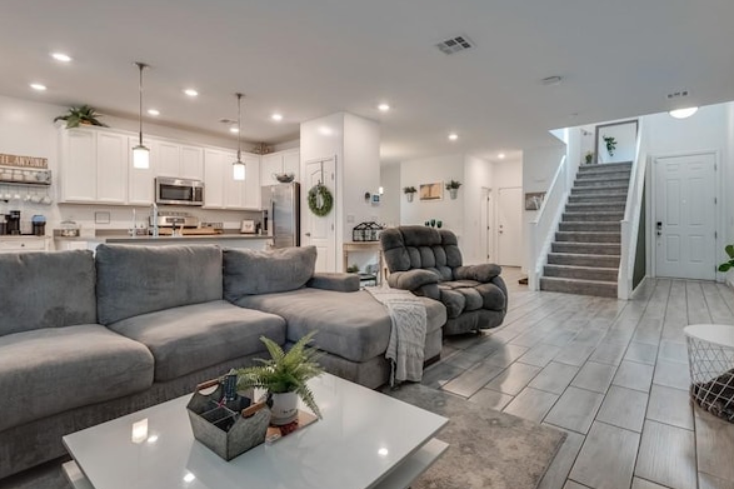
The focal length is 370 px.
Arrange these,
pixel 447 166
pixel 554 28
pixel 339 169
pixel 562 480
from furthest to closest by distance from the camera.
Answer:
pixel 447 166 → pixel 339 169 → pixel 554 28 → pixel 562 480

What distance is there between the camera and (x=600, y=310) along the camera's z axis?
15.1 feet

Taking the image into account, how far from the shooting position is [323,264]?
5.69 m

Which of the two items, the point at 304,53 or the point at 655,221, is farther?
the point at 655,221

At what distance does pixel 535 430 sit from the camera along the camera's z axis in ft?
6.23

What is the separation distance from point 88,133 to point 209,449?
216 inches

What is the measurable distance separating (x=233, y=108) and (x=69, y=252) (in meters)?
3.50

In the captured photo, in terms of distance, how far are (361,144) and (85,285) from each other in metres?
4.09

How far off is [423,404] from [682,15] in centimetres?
348

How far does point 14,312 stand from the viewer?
2.03 metres

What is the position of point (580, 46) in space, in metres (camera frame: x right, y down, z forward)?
(1.94, -1.78, 3.37)

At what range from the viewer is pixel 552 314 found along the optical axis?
4431mm

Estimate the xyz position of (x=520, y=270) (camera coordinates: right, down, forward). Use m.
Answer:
(3.66, 0.63, 8.76)

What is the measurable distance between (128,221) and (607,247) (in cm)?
771

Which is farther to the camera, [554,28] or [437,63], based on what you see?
[437,63]

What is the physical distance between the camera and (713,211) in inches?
266

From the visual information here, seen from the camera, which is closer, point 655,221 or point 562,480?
point 562,480

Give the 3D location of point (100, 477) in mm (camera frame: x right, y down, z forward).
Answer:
(-731, 640, 1038)

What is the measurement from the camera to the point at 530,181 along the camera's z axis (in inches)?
312

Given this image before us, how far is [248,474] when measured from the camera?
1.05 meters

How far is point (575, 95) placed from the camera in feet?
15.1

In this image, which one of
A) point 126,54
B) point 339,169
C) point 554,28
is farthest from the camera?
point 339,169

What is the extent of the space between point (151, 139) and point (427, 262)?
181 inches
